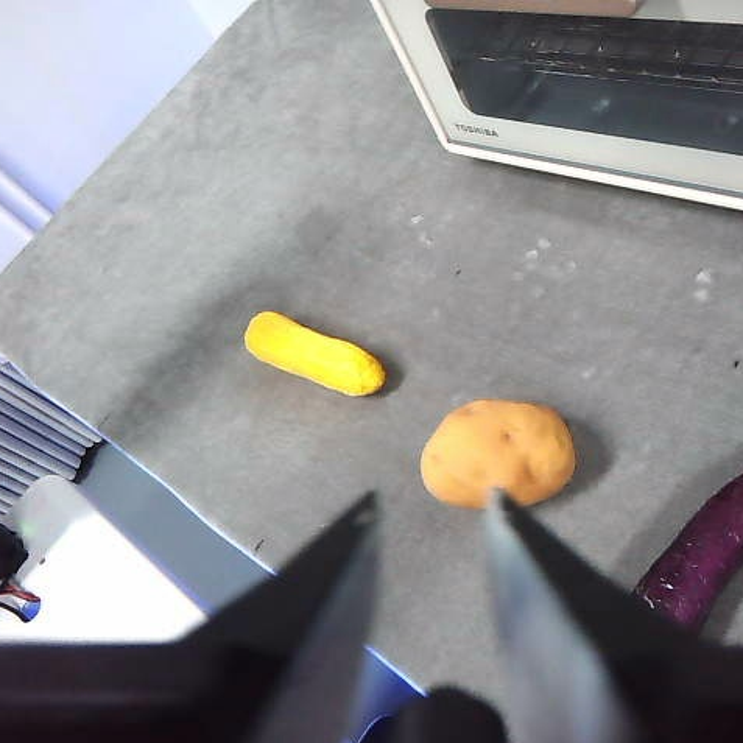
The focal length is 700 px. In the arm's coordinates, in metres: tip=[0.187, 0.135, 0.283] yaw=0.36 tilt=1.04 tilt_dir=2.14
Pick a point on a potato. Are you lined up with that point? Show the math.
Potato: pixel (505, 444)
Going straight down, the gripper lands at: (614, 740)
Error right in the picture ≈ -0.031 m
Error up in the picture ≈ 0.136 m
Picture right, in the arm's axes = (cos(yaw), sin(yaw)) = (cos(0.36), sin(0.36)) = (0.936, 0.352)
Picture up, in the arm's axes = (-sin(yaw), cos(yaw)) = (-0.352, 0.936)
Move = error right × picture right + error up × picture up = -0.031 × (0.936, 0.352) + 0.136 × (-0.352, 0.936) = (-0.077, 0.116) m
New position = tip + move = (0.187, 0.135) + (-0.077, 0.116) = (0.110, 0.251) m
Length of the move = √((-0.077)² + 0.116²) = 0.139 m
Lined up (within 0.02 m)? 0.139 ≥ 0.02, so no
